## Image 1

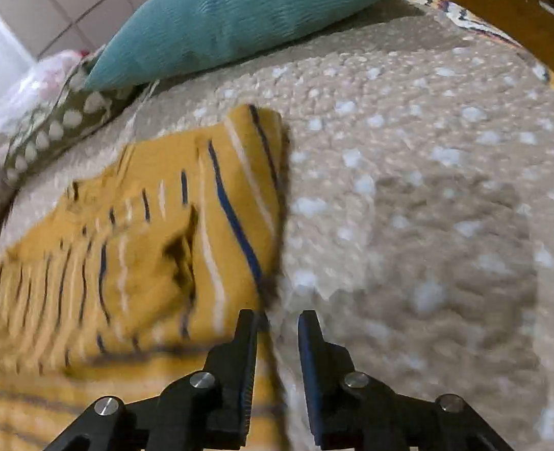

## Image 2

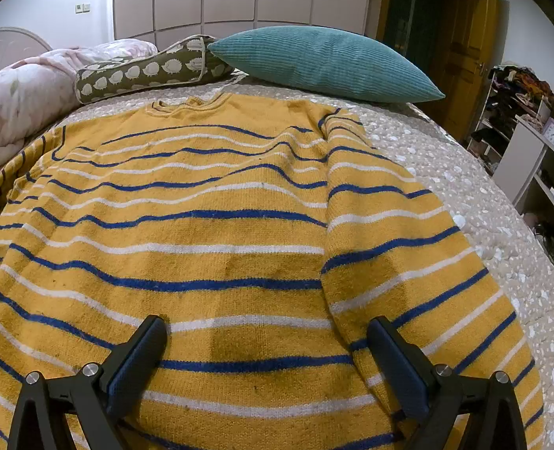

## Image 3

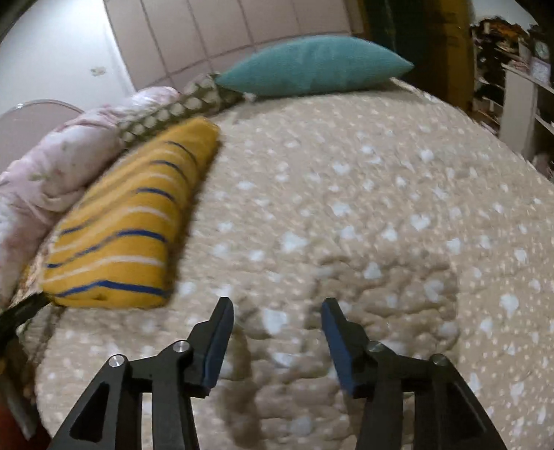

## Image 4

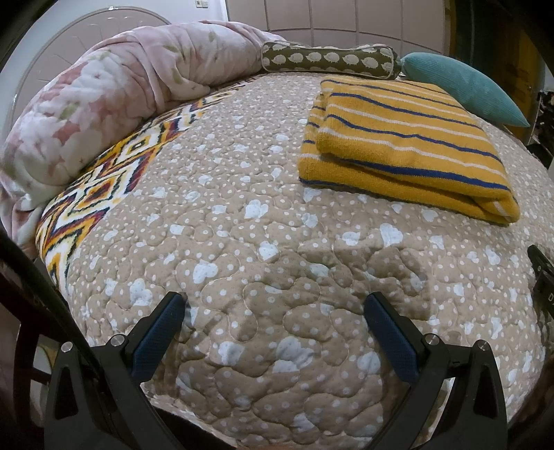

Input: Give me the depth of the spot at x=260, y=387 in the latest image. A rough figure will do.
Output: 80 millimetres
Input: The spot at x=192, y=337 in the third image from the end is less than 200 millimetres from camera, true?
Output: yes
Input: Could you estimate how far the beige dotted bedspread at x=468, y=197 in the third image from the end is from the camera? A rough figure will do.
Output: 216 millimetres
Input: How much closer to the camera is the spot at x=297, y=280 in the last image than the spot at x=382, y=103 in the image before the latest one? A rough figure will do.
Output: 230 millimetres
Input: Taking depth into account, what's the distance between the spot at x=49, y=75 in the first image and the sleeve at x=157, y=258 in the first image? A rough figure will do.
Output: 1087 millimetres
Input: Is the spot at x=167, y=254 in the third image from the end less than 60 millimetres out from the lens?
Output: no
